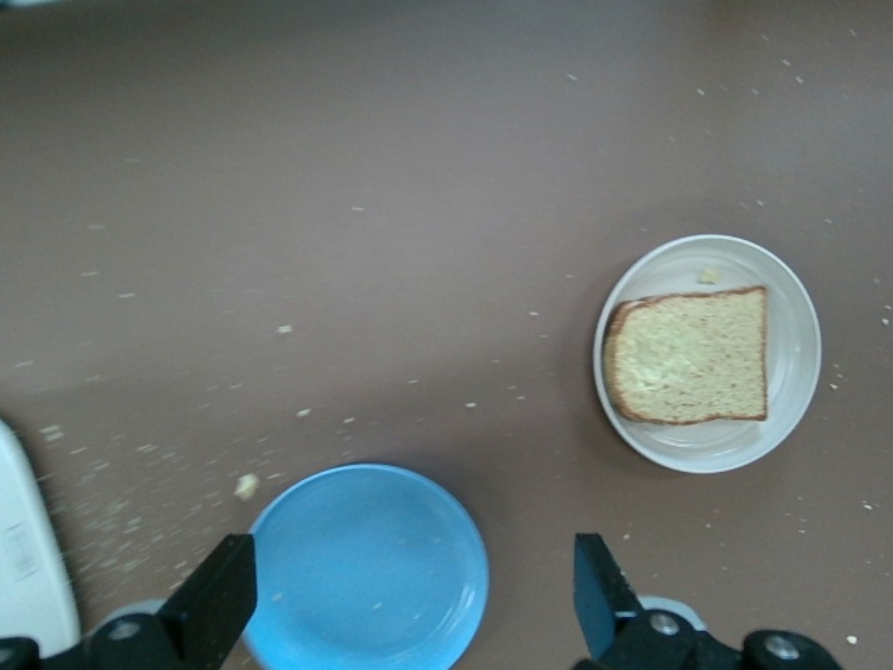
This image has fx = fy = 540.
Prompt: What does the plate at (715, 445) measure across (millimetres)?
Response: 195

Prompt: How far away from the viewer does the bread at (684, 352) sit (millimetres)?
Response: 446

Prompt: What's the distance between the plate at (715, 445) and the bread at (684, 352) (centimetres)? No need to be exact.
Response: 9

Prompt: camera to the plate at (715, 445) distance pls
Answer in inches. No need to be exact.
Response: 18

